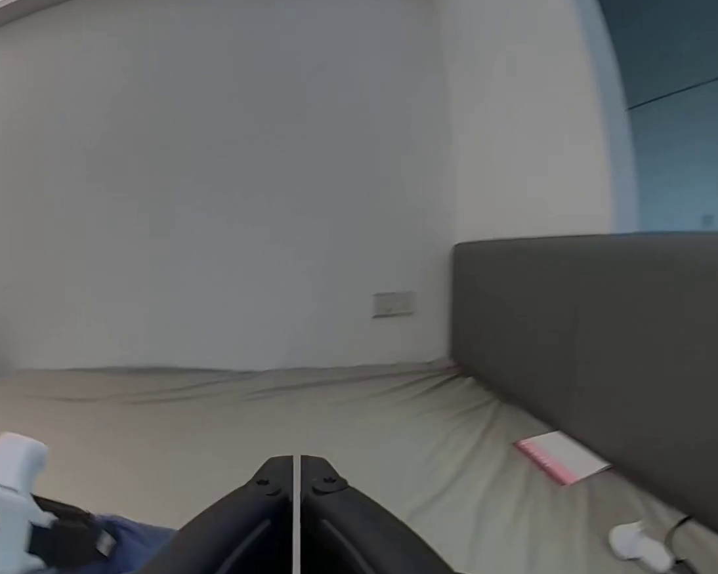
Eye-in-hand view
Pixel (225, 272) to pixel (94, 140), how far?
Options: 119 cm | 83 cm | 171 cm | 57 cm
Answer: 83 cm
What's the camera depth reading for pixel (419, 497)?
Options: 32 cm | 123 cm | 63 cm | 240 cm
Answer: 63 cm
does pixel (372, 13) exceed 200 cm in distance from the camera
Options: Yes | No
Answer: No
